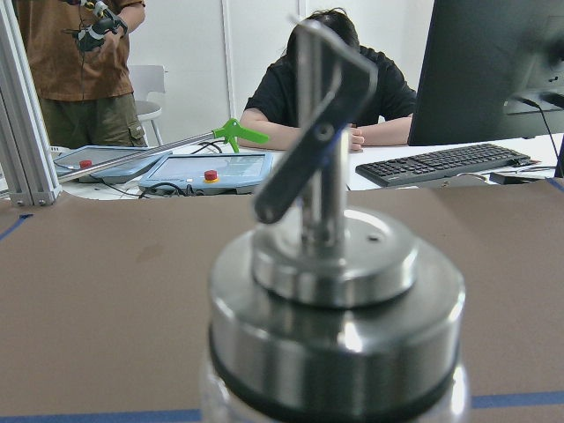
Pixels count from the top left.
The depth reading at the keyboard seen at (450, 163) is 1.01 m.
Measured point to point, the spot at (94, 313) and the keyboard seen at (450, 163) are 0.89 m apart.
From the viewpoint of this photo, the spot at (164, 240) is 0.52 m away.
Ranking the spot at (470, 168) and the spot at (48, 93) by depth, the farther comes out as the spot at (48, 93).
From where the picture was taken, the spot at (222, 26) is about 2.28 m away.
